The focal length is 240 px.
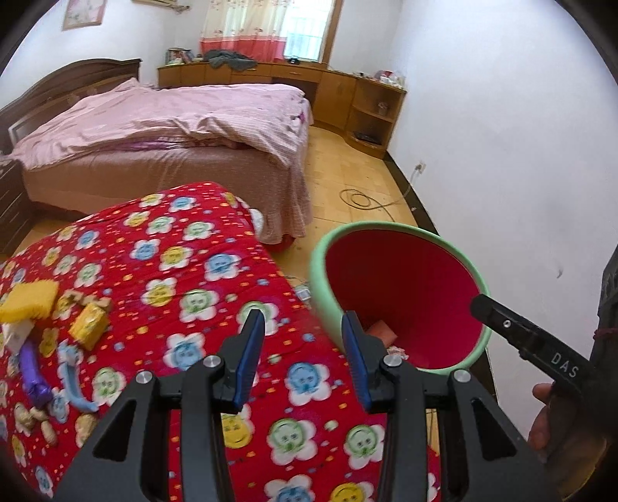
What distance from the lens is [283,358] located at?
0.610 feet

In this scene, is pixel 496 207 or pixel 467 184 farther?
pixel 467 184

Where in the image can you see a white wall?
[502,155]

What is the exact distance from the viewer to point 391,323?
1.405 feet

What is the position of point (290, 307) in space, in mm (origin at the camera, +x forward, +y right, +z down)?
(222, -15, 50)

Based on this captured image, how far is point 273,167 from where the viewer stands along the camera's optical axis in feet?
2.435

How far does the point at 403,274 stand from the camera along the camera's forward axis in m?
0.376

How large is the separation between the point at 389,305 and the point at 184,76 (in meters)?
3.557

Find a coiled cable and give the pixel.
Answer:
(359,199)

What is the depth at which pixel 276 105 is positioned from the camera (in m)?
1.047

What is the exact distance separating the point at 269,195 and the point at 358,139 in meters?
1.967

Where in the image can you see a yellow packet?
(89, 324)

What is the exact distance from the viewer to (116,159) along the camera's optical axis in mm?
671

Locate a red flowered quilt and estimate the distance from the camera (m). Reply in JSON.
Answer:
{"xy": [216, 270], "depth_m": 0.238}

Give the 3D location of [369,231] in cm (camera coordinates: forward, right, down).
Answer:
(33.9, 9.2, -3.6)

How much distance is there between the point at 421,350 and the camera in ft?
1.202

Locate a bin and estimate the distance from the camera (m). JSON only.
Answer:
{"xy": [386, 228], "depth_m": 0.345}

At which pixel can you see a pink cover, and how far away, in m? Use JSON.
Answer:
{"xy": [174, 128], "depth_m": 0.691}

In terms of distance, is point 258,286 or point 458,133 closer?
point 258,286

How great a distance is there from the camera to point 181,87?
168.5cm

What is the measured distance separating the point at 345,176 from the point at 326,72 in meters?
1.628

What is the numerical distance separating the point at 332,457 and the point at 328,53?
3.637m

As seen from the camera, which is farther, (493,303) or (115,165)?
(115,165)
